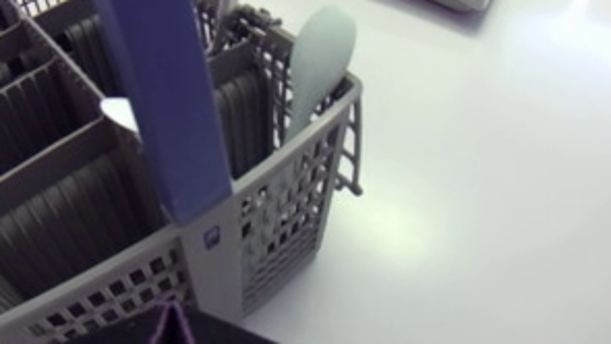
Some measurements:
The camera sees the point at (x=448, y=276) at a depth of 0.252 meters.
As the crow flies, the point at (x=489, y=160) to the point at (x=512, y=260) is 0.075 meters.
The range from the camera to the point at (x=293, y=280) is 0.244 meters.
